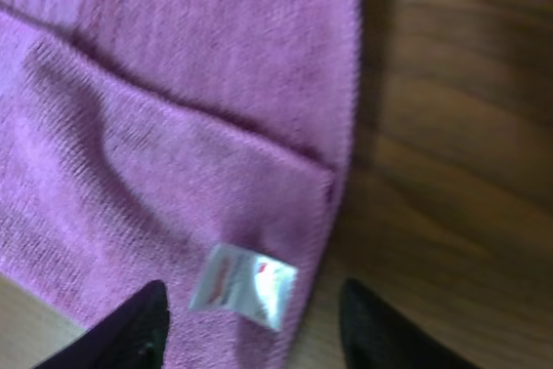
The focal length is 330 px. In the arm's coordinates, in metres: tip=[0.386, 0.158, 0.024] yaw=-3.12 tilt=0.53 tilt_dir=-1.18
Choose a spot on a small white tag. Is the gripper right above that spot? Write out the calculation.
Small white tag: at (247, 280)
Spot straight below the gripper: (261, 287)
Error right in the image ≈ -0.004 m
Error up in the image ≈ 0.002 m
Image right, in the arm's axes = (cos(yaw), sin(yaw)) = (cos(-3.12), sin(-3.12)) = (-1.000, -0.022)
Image up, in the arm's axes = (-sin(yaw), cos(yaw)) = (0.022, -1.000)
Move = error right × image right + error up × image up = -0.004 × (-1.000, -0.022) + 0.002 × (0.022, -1.000) = (0.004, -0.002) m
New position = tip + move = (0.386, 0.158) + (0.004, -0.002) = (0.390, 0.156) m
Distance to move = √(0.004² + (-0.002)²) = 0.004 m
Lined up (within 0.02 m)? 0.004 < 0.02, so yes
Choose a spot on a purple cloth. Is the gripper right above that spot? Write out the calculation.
Purple cloth: at (137, 121)
Spot straight below the gripper: (261, 287)
Error right in the image ≈ -0.050 m
Error up in the image ≈ 0.060 m
Image right, in the arm's axes = (cos(yaw), sin(yaw)) = (cos(-3.12), sin(-3.12)) = (-1.000, -0.022)
Image up, in the arm's axes = (-sin(yaw), cos(yaw)) = (0.022, -1.000)
Move = error right × image right + error up × image up = -0.050 × (-1.000, -0.022) + 0.060 × (0.022, -1.000) = (0.051, -0.059) m
New position = tip + move = (0.386, 0.158) + (0.051, -0.059) = (0.437, 0.099) m
Distance to move = √(0.051² + (-0.059)²) = 0.078 m
Lined up (within 0.02 m)? 0.078 ≥ 0.02, so no
